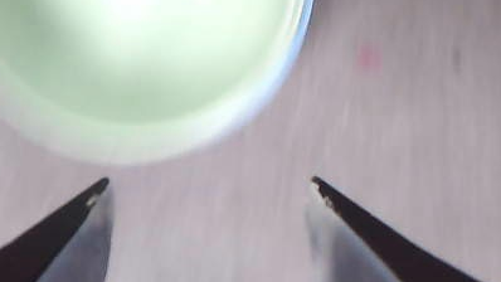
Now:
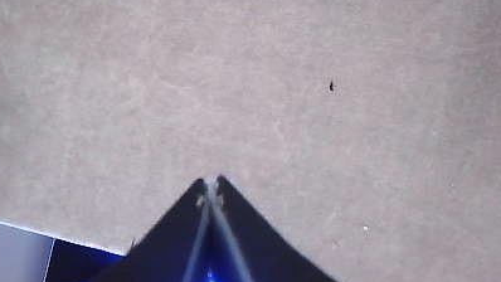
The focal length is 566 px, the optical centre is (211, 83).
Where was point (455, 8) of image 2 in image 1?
[405, 206]
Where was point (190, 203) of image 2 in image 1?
on the gripper
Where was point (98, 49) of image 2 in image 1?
out of view
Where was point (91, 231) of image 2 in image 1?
out of view
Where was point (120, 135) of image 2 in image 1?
out of view
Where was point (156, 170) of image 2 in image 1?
out of view
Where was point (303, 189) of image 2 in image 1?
out of view
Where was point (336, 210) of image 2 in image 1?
out of view
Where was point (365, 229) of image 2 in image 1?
out of view
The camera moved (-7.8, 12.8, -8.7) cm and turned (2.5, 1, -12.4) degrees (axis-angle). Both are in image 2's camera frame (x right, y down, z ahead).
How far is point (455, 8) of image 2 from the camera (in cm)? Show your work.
Match in image 1: (405, 206)
Lens distortion: small
Corrected for the turn = (405, 206) rotated by (-2.5, -1, 12.4) degrees = (363, 269)
Parallax in y = 269 - 8 = 261 px
Pixels from centre = 269 - 83 = 186 px
Depth = (focal length * move down - pixels from centre * move ahead) / parallax = (566 * 12.8 - 186 * (-8.7)) / 261 = (7244.8 - (-1618.2)) / 261 = 8863 / 261 = 34.0 cm
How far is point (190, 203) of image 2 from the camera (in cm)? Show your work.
Match in image 1: it moves with the camera, so can't triangulate
Estimated depth ~ 11.4 cm
